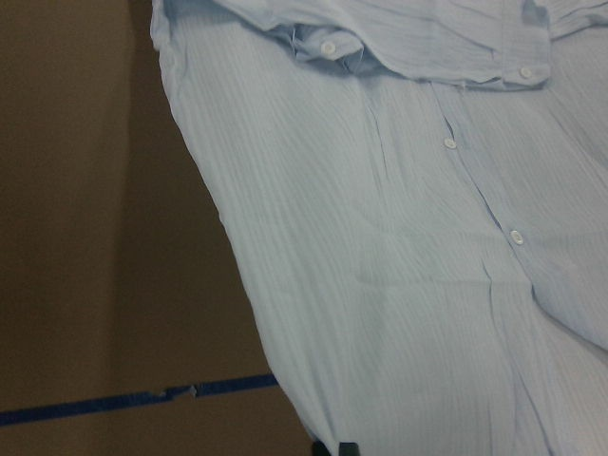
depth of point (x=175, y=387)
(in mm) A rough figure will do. 336 mm
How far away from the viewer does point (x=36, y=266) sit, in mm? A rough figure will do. 322 mm
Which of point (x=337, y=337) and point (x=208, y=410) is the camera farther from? Point (x=208, y=410)
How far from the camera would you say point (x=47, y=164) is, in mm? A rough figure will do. 334 mm
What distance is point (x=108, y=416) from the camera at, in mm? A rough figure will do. 315 mm
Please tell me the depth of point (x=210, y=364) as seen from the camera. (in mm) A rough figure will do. 343 mm
